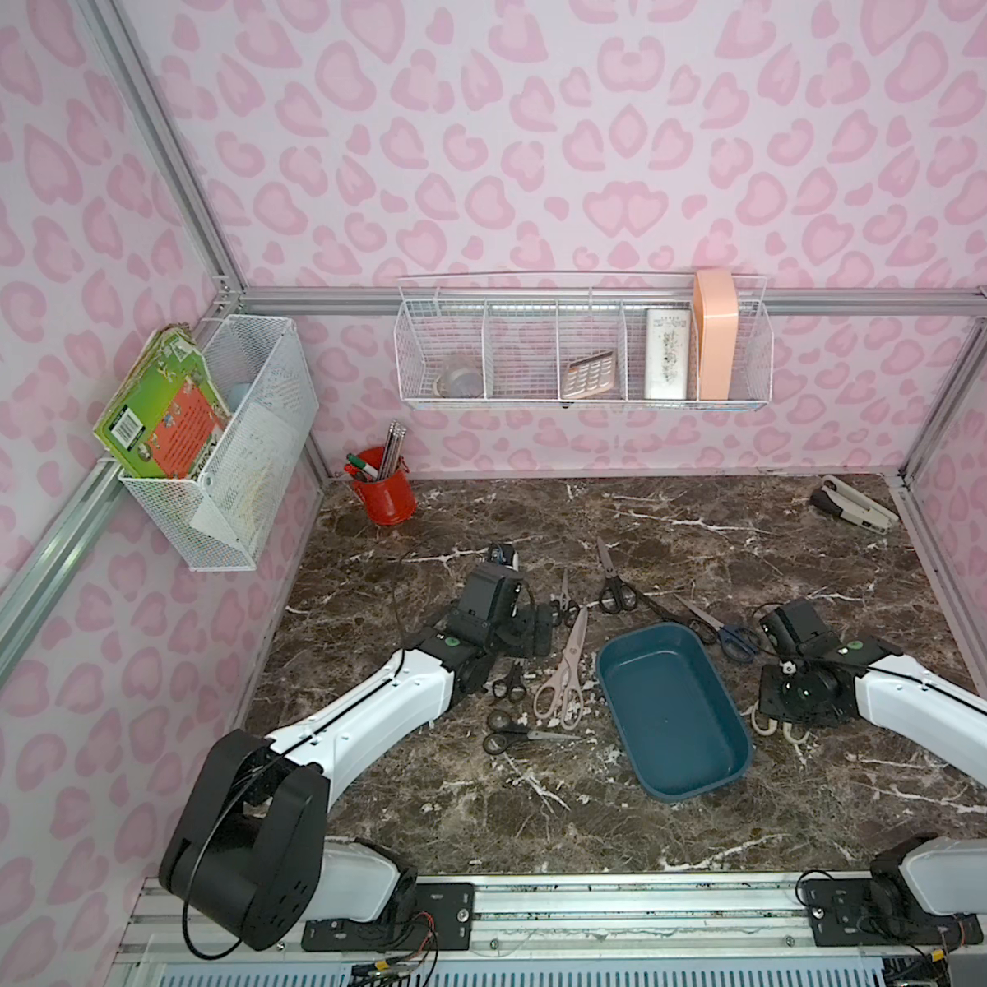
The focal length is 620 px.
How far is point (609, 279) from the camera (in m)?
0.97
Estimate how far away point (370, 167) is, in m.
0.85
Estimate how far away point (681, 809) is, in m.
0.83
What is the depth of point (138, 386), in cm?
68.3
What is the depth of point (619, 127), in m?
0.82
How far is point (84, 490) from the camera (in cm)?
67.6
